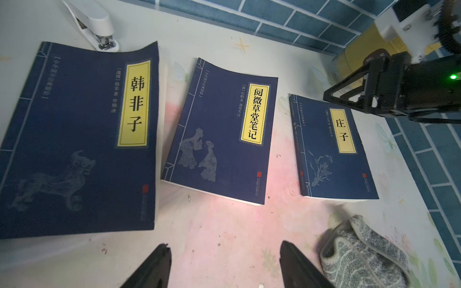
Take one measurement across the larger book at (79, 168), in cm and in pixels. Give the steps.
Real size ≈ 17.9 cm
Endpoints: (79, 48), (79, 234)
Size in the image = 234 - 48 = 186 px
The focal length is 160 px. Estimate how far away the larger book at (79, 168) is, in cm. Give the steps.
Depth = focal length × real size / size in the image = 160 × 17.9 / 186 = 15.4 cm
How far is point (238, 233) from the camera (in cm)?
20.2
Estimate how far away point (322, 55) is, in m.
0.42
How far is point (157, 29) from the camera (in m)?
0.24
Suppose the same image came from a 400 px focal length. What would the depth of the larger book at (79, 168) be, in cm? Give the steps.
Depth = focal length × real size / size in the image = 400 × 17.9 / 186 = 38.5 cm
